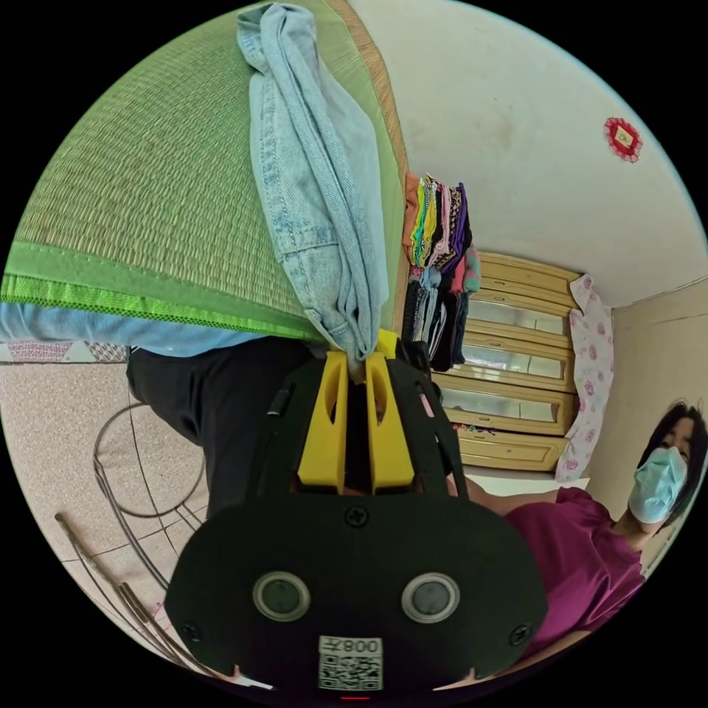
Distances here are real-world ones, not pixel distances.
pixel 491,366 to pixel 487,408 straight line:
1.7 ft
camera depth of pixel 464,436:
7.5 ft
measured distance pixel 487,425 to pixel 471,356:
3.0 ft
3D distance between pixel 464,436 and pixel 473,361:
3.1 ft
